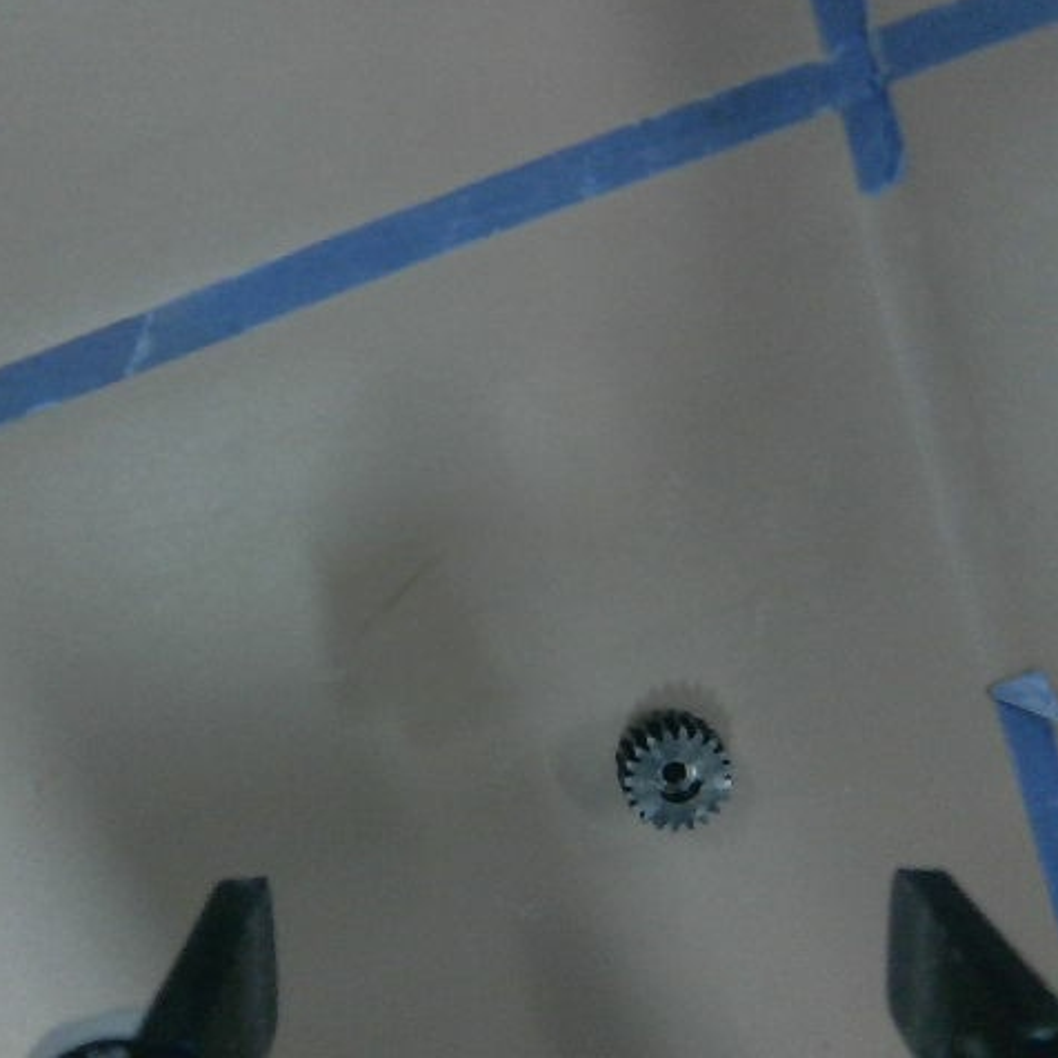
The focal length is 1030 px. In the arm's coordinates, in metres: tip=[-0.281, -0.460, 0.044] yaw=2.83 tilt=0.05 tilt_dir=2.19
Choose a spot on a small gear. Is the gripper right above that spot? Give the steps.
Small gear: at (674, 767)
Where the gripper would land: (547, 773)
Offset right in the image ≈ 0.026 m
Offset up in the image ≈ 0.001 m
Image right, in the arm's axes = (cos(yaw), sin(yaw)) = (cos(2.83), sin(2.83)) = (-0.952, 0.307)
Image up, in the arm's axes = (-sin(yaw), cos(yaw)) = (-0.307, -0.952)
Move = offset right × image right + offset up × image up = 0.026 × (-0.952, 0.307) + 0.001 × (-0.307, -0.952) = (-0.025, 0.007) m
Goal = tip + move = (-0.281, -0.460) + (-0.025, 0.007) = (-0.306, -0.453) m
Distance to move = √((-0.025)² + 0.007²) = 0.026 m
Lined up (within 0.02 m)? 0.026 ≥ 0.02, so no
